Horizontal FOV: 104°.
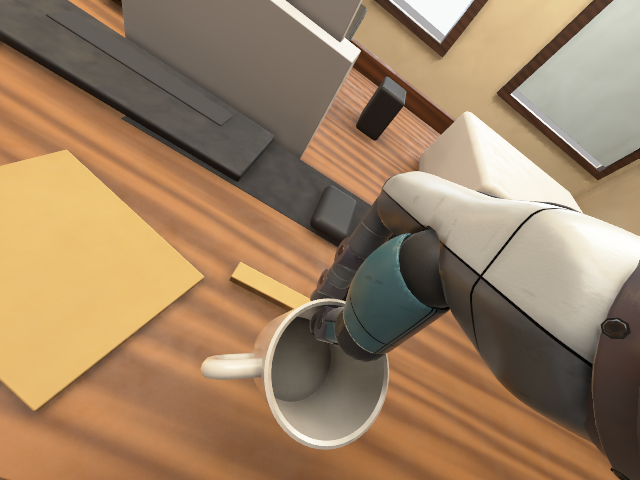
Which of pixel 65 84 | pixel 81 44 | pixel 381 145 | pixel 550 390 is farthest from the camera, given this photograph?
pixel 381 145

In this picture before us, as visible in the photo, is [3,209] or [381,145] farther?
[381,145]

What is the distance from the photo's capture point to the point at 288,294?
0.410 metres

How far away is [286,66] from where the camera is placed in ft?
1.607

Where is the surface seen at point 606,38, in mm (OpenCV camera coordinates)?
(2209, -1554, 1940)

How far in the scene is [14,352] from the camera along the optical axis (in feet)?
0.821

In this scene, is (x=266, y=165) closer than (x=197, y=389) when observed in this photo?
No

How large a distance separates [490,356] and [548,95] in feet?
10.730

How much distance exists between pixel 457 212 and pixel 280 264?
15.26 inches

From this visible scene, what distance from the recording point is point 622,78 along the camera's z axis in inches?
81.47

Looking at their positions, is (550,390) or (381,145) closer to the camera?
(550,390)

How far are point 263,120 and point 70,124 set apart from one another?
0.336 meters

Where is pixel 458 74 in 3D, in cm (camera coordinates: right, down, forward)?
(129.9, -155.2, 236.0)

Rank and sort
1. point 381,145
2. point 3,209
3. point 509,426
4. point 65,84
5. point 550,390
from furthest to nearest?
1. point 381,145
2. point 509,426
3. point 65,84
4. point 3,209
5. point 550,390

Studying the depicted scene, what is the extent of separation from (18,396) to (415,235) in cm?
38.2

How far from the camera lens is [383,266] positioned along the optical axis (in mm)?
100

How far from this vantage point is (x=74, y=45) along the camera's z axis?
0.459 meters

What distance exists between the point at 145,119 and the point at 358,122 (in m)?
0.622

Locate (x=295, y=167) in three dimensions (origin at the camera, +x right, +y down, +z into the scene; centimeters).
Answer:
(-5.9, -17.4, 60.5)

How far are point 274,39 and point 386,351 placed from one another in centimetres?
55.7

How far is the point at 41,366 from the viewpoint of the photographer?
254 mm

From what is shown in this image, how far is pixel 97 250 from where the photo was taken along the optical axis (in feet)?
1.071

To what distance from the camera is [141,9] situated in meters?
0.488
